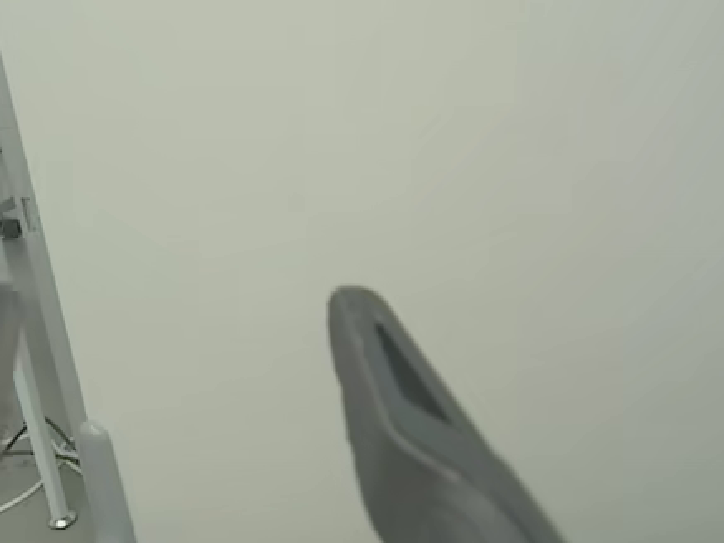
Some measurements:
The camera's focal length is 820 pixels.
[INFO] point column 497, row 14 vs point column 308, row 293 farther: point column 308, row 293
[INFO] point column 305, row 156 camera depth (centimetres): 66.6
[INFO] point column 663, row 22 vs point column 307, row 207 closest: point column 663, row 22
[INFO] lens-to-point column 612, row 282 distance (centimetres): 64.6
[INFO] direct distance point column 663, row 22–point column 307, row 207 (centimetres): 28.8
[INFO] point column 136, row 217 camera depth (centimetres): 73.6
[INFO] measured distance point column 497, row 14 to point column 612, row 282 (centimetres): 21.5
